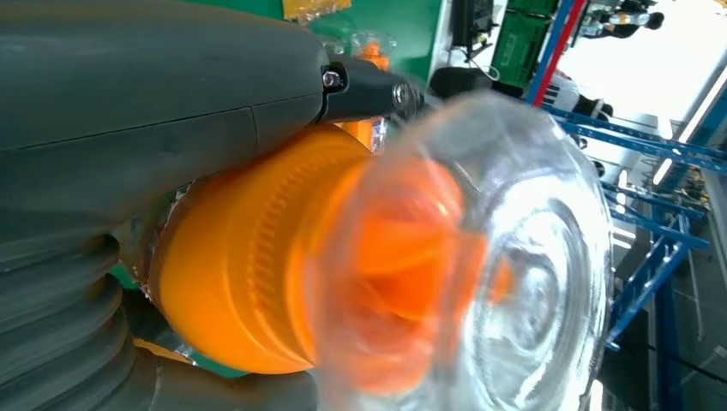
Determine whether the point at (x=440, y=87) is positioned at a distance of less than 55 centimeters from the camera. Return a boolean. False
